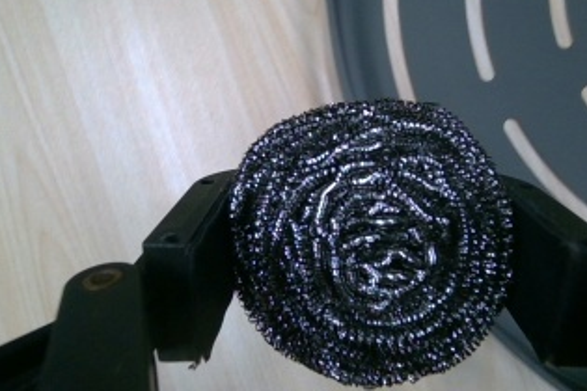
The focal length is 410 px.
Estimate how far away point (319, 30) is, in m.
0.201
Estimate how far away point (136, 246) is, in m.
0.202
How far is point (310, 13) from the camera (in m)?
0.201
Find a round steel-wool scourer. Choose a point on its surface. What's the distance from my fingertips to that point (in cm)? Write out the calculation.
Where the fingertips would meet: pixel (351, 190), depth ≈ 11.2 cm
Round steel-wool scourer: pixel (371, 213), depth ≈ 6.4 cm
Ahead = object depth - fingertip depth = 6.4 - 11.2 = -4.8 cm
Right of the fingertips ≈ -0.1 cm
Down from the fingertips ≈ 0.1 cm
Total distance = sqrt(ahead^2 + right^2 + down^2) = sqrt((-4.8)^2 + (-0.1)^2 + 0.1^2) = 4.8 cm
